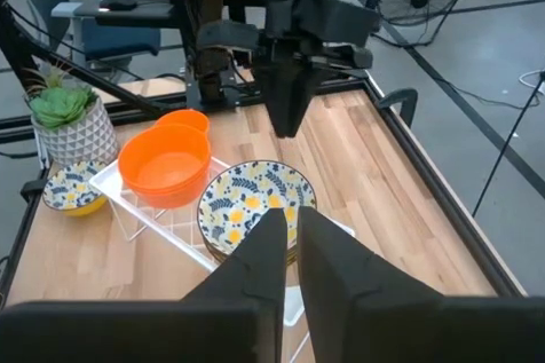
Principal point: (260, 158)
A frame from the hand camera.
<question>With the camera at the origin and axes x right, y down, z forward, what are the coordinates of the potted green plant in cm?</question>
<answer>[-33.8, -7.4, 67.5]</answer>
